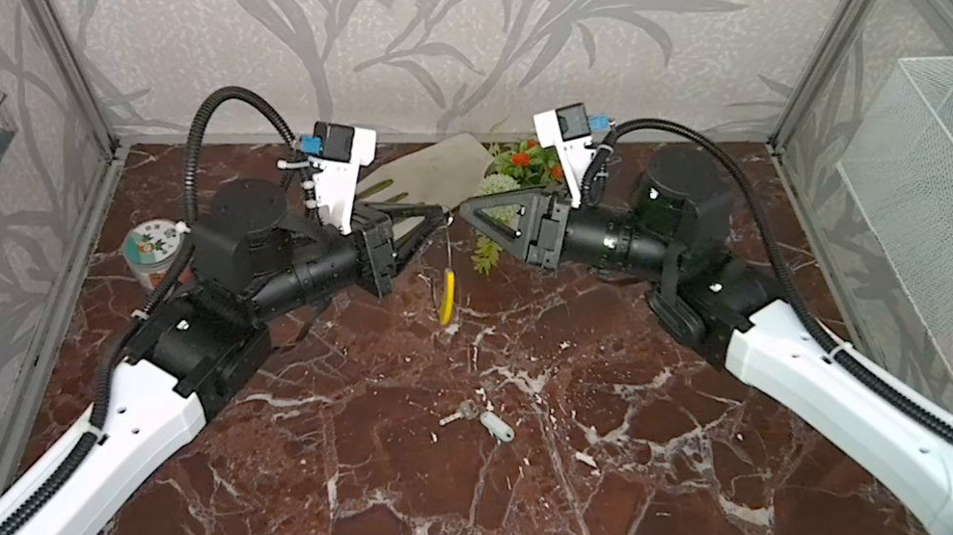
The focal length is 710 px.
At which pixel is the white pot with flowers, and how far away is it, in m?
(518, 165), 0.996 m
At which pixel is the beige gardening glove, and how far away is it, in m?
(442, 172), 1.195 m
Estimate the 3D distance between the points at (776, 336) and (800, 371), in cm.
3.1
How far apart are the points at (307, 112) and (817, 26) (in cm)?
84.3
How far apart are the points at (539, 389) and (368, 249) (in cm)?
46.9
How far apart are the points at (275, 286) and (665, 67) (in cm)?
86.2
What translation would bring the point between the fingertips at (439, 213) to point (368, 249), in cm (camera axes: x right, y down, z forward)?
-6.0, 2.8, -8.7
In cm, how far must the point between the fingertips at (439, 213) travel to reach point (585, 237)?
13.5
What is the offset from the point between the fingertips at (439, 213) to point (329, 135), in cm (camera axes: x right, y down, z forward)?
-9.4, -6.6, -7.9
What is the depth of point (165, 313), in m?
0.54
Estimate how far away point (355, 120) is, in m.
1.25
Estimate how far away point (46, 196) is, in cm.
111.5
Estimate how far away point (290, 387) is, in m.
0.95
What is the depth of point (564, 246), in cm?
63.8
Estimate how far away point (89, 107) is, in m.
1.19
